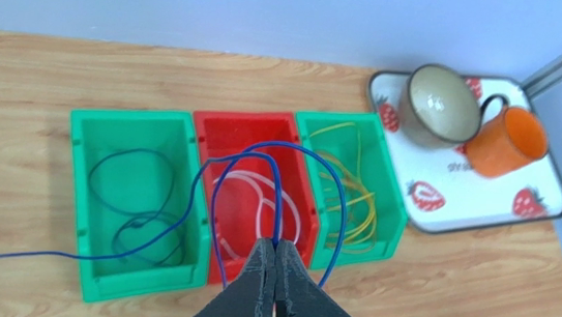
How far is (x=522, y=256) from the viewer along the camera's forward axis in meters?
0.684

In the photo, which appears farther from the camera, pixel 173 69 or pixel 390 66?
pixel 390 66

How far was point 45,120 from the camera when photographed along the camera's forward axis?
1.644 feet

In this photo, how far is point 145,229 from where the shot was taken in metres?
0.488

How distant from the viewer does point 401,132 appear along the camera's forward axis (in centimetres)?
68.8

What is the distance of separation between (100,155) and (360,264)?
0.344 metres

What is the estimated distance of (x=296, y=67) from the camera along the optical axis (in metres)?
0.671

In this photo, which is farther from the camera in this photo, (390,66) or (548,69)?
(548,69)

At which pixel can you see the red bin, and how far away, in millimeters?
[244, 119], 506 millimeters

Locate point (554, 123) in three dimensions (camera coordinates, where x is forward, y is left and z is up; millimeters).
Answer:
(810, -492, 62)

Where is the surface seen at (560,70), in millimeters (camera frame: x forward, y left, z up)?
(795, -490, 152)

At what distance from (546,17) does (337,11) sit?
33.2 centimetres

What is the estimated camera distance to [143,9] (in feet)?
1.753

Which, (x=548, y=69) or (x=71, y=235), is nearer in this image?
(x=71, y=235)

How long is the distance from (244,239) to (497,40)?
1.674 ft

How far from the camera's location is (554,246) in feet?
2.369

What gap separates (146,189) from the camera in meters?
0.507

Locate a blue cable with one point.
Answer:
(276, 193)

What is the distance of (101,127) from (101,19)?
0.512 feet
